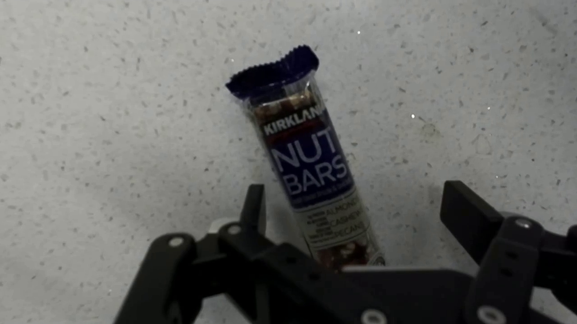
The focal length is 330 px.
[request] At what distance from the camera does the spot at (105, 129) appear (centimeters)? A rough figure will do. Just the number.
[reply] 18
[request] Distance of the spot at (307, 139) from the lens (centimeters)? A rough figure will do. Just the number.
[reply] 16
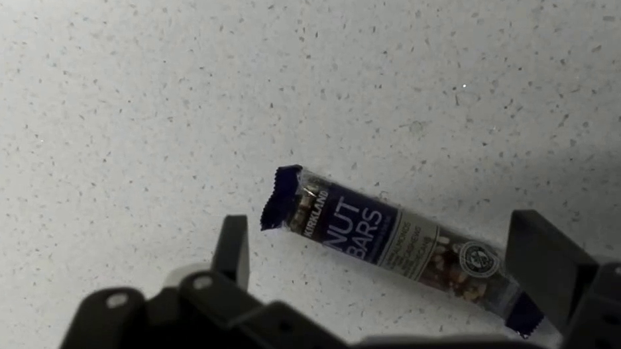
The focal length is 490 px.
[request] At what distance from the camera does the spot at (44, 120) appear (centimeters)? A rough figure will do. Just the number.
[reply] 32
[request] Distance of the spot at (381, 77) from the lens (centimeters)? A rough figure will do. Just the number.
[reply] 27
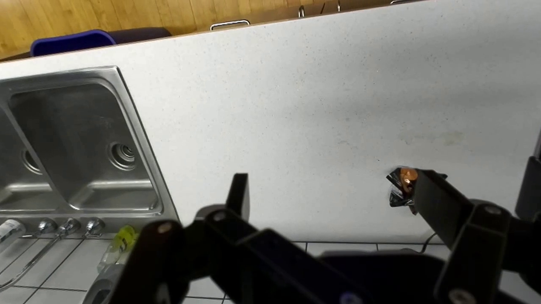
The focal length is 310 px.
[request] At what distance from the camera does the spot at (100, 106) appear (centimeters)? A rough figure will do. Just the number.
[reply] 101
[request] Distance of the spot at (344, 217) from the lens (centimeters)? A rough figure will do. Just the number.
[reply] 88
